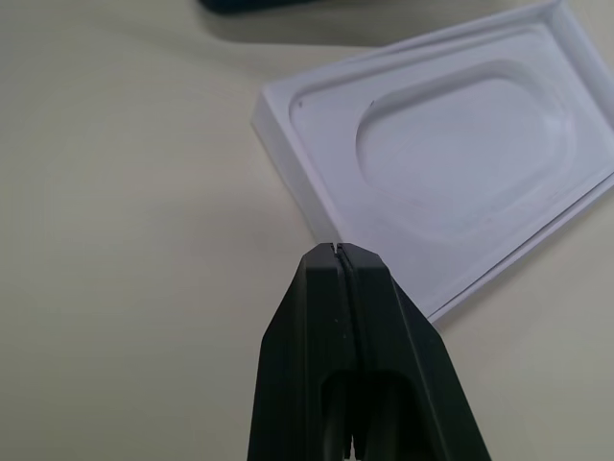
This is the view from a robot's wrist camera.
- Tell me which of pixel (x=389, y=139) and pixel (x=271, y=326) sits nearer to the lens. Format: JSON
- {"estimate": "pixel (x=271, y=326)"}
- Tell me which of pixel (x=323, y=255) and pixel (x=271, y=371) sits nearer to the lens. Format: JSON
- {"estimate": "pixel (x=271, y=371)"}
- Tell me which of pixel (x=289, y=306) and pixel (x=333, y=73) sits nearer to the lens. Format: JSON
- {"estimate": "pixel (x=289, y=306)"}
